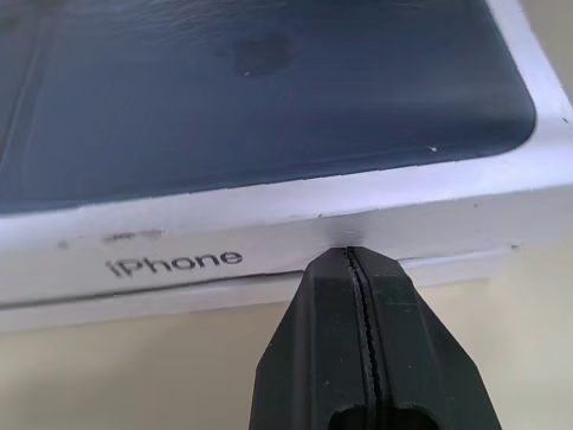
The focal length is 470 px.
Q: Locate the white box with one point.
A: [220, 294]
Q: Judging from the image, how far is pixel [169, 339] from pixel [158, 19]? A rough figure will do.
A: 8 centimetres
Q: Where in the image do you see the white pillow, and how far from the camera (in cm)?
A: I can't see the white pillow here.
